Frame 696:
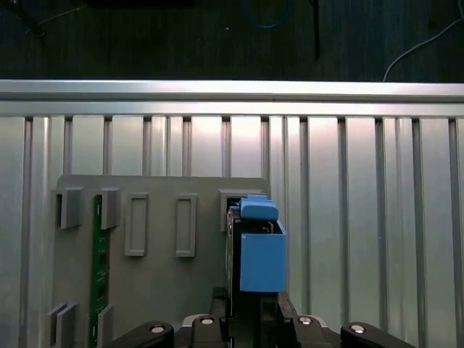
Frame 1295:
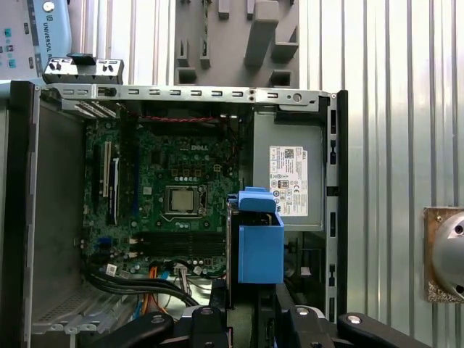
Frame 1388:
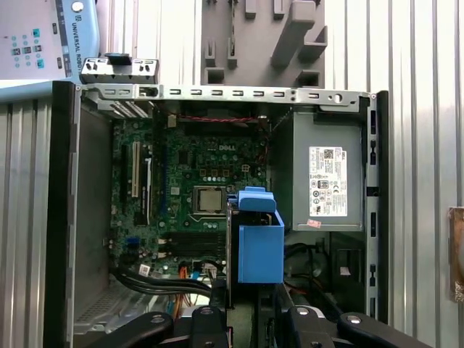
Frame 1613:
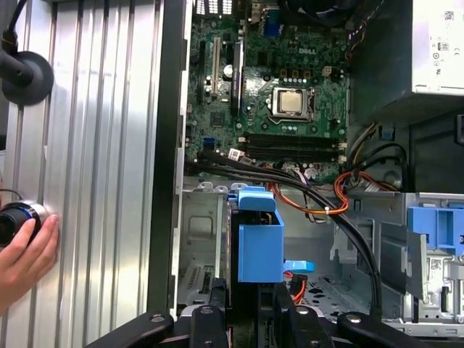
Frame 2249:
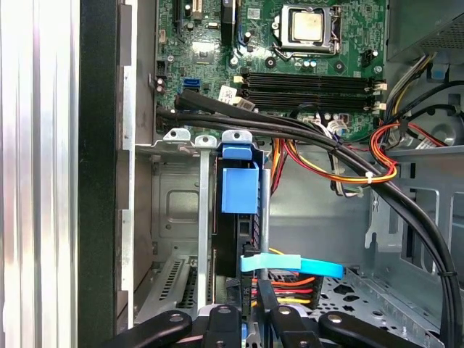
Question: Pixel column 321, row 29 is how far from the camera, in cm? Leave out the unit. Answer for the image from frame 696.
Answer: 115.0

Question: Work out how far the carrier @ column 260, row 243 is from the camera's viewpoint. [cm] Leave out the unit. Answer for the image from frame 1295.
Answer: 12.3

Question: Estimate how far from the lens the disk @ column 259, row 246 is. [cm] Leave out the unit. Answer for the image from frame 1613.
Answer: 12.1

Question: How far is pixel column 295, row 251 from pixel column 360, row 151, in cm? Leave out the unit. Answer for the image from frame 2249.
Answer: 13.4

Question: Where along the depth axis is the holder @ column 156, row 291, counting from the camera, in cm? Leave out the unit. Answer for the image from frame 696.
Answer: 27.3

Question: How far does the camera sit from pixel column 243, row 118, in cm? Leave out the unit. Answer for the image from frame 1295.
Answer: 41.7

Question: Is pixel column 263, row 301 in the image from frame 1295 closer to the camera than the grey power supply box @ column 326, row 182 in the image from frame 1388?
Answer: Yes.

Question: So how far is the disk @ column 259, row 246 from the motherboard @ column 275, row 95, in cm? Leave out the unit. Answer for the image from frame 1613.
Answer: 34.7

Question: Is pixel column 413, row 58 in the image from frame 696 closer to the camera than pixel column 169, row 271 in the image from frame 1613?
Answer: No.

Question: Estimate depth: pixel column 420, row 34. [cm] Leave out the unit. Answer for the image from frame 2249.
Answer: 26.9

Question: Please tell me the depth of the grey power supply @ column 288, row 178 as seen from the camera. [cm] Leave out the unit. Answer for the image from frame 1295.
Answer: 31.9

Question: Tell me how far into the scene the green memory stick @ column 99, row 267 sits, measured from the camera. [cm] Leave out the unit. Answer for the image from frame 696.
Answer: 25.7

